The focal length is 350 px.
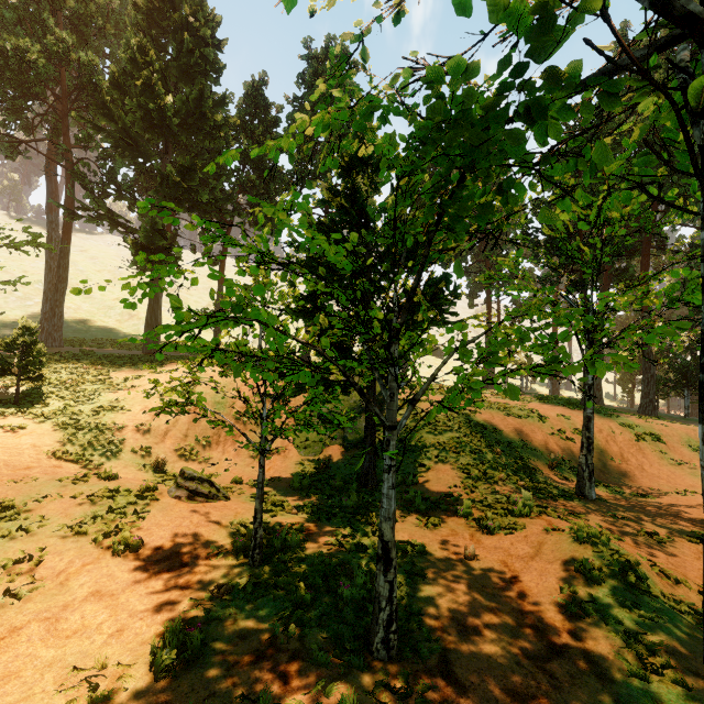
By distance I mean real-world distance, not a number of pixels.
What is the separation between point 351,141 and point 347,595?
335 inches

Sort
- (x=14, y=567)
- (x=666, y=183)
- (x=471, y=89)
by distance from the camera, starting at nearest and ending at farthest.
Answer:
(x=471, y=89)
(x=14, y=567)
(x=666, y=183)

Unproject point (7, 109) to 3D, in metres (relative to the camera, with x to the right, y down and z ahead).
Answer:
(-24.28, -17.08, 24.78)

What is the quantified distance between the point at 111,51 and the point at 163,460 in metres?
36.9

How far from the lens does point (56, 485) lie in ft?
30.4

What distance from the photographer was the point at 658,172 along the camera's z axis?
6.74 meters

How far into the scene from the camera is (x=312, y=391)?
662 centimetres

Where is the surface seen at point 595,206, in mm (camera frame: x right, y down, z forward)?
(9810, -5868, 14172)

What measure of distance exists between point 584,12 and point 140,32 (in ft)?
112

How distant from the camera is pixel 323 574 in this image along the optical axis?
685 centimetres

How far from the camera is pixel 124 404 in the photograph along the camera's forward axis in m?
16.0

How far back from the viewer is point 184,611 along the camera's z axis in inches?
228

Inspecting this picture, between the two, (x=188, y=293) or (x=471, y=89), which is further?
(x=188, y=293)

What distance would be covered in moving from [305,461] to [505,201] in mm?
14157

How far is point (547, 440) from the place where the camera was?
19.0 meters

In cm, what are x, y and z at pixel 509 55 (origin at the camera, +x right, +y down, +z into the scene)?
(108, -204, 242)

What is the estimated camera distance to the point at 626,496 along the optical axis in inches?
579

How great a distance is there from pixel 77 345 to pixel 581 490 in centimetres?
3275

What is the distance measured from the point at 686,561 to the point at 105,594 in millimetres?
13164

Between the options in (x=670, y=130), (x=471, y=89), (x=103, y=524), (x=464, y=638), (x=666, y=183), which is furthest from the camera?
(x=666, y=183)

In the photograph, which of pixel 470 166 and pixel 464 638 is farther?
pixel 464 638

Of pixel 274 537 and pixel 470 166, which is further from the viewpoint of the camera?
pixel 274 537

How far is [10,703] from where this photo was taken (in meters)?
4.09
